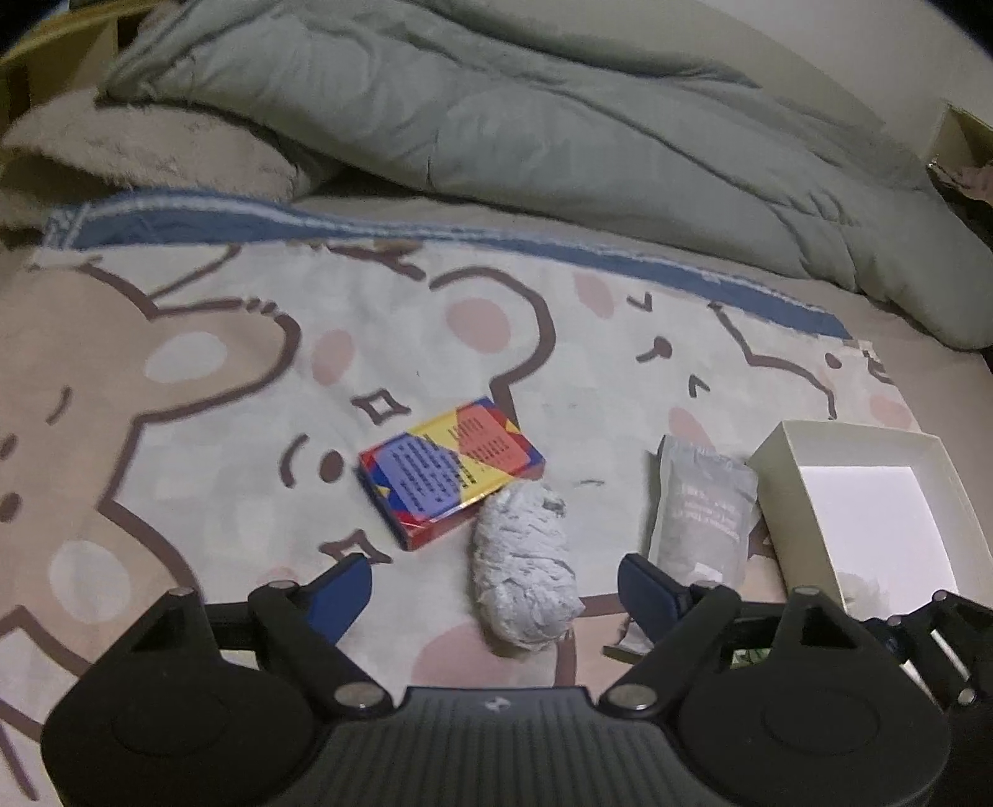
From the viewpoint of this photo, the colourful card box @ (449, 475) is 24.9cm away.
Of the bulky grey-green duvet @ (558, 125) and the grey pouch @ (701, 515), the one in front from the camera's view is the grey pouch.
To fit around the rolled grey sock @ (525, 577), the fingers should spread 4.6cm.
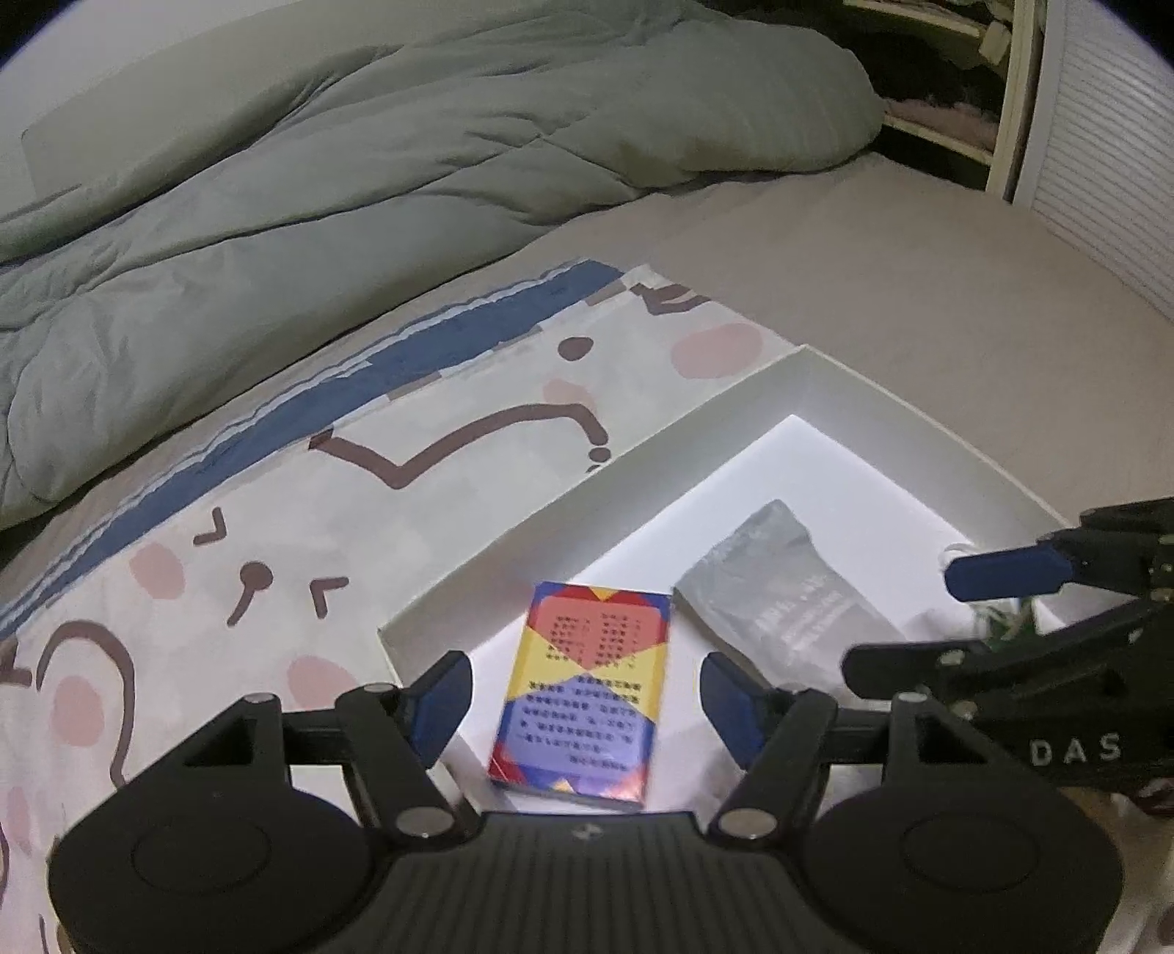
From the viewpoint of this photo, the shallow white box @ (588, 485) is 23.7cm away.
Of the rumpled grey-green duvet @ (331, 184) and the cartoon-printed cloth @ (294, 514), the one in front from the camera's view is the cartoon-printed cloth.
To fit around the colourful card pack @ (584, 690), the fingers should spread 6.0cm.
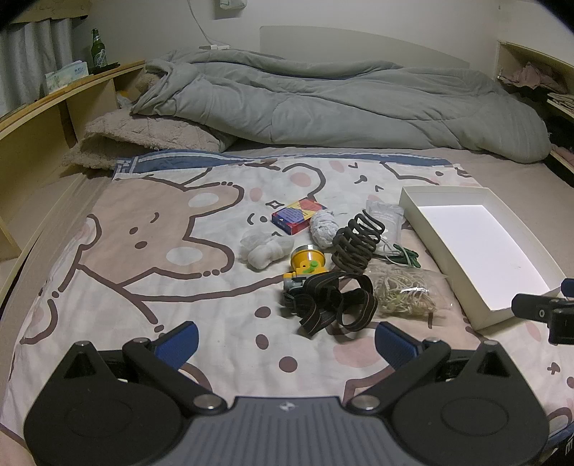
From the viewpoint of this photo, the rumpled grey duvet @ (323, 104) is 75.0cm away.
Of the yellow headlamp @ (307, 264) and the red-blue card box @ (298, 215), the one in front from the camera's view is the yellow headlamp.
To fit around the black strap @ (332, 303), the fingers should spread 6.4cm.
